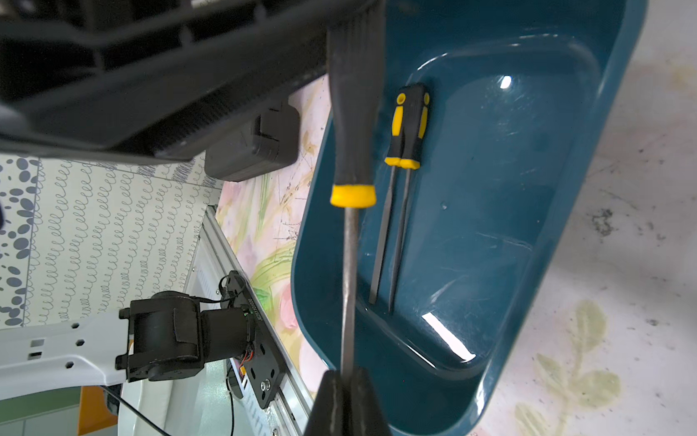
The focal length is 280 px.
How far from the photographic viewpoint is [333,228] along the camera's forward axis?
0.816 feet

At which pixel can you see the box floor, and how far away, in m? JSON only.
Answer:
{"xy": [487, 196], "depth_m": 0.192}

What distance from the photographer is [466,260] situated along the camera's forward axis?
0.198 meters

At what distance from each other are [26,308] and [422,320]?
699 mm

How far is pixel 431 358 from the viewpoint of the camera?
20.4 cm

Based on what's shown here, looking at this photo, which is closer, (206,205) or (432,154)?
(432,154)

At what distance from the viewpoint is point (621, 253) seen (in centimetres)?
14.6

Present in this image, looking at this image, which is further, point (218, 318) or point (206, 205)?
point (206, 205)

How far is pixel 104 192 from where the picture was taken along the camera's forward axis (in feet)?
1.595

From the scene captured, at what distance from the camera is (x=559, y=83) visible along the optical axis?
169 mm

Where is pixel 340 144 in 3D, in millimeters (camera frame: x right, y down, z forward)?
(-2, -19, 80)

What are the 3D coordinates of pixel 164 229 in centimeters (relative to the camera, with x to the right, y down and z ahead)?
(-38.6, 2.2, 57.7)

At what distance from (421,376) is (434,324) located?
0.035 m

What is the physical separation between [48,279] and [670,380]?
2.550 ft

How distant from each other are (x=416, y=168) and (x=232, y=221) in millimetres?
388

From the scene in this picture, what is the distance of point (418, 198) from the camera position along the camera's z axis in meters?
0.230

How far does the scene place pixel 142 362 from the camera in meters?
0.285

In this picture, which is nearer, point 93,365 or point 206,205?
point 93,365
